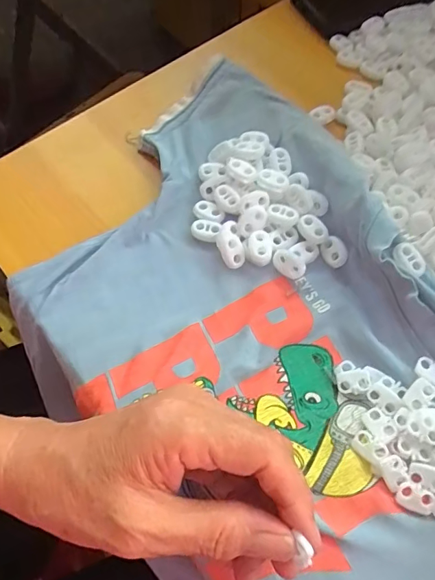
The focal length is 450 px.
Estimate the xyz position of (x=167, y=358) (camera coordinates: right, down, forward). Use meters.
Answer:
(-0.030, 0.041, 0.269)

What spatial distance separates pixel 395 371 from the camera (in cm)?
25.7

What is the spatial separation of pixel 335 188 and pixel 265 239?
0.187ft

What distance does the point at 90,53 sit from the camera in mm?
1019

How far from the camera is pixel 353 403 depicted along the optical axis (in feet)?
0.844

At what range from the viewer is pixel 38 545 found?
0.342 meters

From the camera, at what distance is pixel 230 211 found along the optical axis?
0.306 meters

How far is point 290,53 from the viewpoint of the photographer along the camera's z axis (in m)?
0.412

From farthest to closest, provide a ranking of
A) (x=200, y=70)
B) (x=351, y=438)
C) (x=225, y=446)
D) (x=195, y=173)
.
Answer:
(x=200, y=70) → (x=195, y=173) → (x=351, y=438) → (x=225, y=446)

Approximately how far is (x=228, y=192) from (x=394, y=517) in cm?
21.5

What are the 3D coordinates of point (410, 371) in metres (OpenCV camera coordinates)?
(0.109, 0.046, 0.254)

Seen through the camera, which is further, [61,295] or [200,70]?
[200,70]

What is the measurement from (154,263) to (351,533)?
19.2cm

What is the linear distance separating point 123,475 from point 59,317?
0.132 m

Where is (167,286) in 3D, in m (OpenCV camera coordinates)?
(-0.033, -0.002, 0.292)

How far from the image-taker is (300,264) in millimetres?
291

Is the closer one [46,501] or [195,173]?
[46,501]

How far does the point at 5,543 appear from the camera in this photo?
334 mm

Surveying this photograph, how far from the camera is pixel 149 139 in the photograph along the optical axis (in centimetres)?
33.5

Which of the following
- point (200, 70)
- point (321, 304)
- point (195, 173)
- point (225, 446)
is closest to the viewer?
point (225, 446)

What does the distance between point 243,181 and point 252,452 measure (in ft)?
0.625

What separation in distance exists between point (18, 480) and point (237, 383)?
0.401ft
